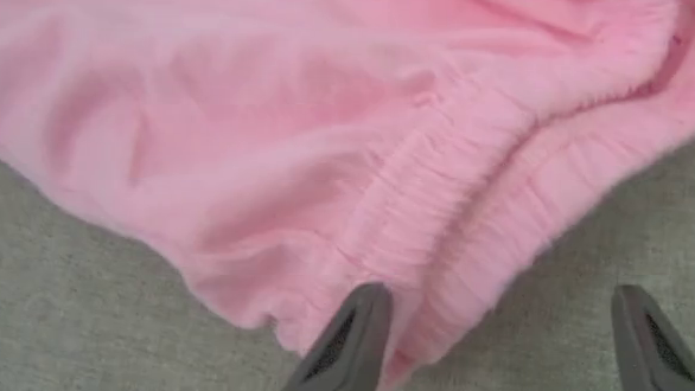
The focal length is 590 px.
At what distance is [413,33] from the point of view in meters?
0.15

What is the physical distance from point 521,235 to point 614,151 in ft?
0.08

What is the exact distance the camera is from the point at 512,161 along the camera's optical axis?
10.7cm

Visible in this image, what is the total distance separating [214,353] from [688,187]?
0.12 metres

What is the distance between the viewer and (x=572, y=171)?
10.3cm

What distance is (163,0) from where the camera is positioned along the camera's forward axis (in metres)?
0.18

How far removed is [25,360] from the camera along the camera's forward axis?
0.18 metres

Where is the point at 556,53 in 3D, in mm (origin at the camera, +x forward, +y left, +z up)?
(128, -47, 33)

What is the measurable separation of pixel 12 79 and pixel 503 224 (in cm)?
14.2

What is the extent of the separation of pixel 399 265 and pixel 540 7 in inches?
2.82

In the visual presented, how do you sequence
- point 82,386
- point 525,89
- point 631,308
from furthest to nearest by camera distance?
point 82,386 > point 525,89 > point 631,308

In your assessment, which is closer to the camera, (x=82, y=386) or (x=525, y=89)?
(x=525, y=89)

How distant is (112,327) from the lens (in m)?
0.17

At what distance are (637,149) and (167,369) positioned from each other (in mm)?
123

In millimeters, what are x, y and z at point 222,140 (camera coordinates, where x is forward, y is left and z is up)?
(144, 27, 12)

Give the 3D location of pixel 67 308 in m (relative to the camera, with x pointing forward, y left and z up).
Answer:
(0.176, 0.073, -0.031)

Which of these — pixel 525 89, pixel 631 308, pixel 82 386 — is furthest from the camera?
pixel 82 386

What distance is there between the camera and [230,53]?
0.479ft

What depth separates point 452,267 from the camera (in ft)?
0.36

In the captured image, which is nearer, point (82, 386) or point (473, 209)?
point (473, 209)

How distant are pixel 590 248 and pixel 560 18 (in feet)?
0.18

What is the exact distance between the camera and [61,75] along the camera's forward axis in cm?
17.2
